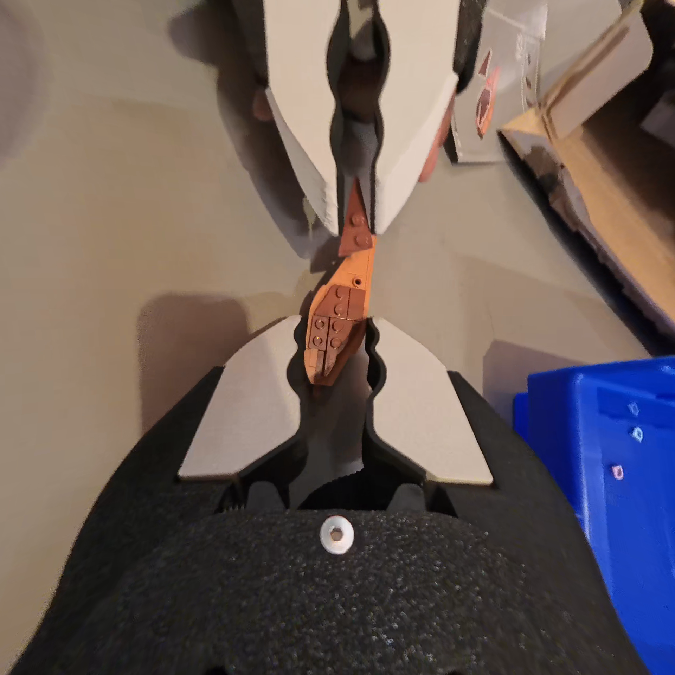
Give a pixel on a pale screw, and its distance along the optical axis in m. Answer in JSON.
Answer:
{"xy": [336, 530], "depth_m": 0.052}

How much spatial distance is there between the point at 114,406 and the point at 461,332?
7.39 inches

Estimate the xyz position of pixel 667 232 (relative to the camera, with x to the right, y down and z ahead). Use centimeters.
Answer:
(30.7, -9.8, 26.3)

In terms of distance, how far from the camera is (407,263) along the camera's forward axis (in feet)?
0.590

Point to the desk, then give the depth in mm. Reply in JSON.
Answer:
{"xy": [109, 219], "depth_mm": 135}

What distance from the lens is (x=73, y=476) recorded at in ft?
0.369

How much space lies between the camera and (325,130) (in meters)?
0.103

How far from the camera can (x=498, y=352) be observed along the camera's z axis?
186 millimetres

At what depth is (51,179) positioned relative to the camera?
131 millimetres

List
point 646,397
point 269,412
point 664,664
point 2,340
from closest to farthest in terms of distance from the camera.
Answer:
1. point 269,412
2. point 2,340
3. point 646,397
4. point 664,664

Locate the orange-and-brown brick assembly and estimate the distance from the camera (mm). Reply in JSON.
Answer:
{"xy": [338, 328], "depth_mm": 133}

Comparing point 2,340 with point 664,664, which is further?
point 664,664

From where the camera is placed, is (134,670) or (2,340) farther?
(2,340)

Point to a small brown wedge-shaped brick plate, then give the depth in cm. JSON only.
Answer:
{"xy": [356, 228], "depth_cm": 11.9}

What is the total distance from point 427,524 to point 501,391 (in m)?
0.157

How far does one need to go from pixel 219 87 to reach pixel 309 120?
0.356 ft

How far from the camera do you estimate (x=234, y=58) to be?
0.564 feet

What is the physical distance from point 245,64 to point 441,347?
0.211 meters

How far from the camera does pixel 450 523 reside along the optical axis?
0.052m

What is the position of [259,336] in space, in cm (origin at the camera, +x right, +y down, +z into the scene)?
(-3.0, 0.0, 10.8)

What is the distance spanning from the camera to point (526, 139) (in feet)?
0.679
